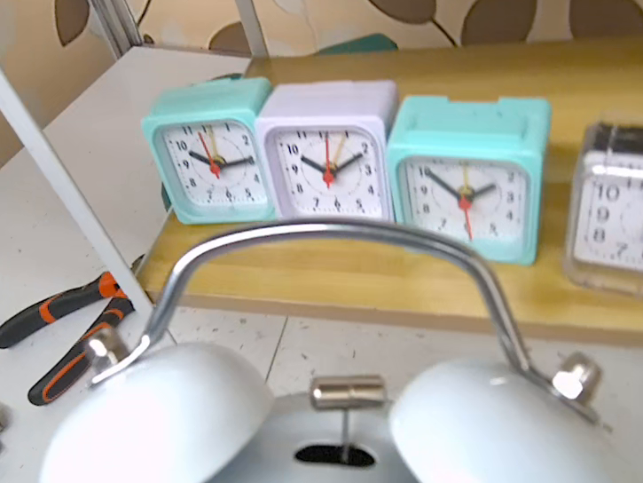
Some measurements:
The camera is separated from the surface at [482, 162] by 23 cm.
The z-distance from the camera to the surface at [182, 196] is 31 cm.
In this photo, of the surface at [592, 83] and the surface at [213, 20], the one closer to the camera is the surface at [592, 83].
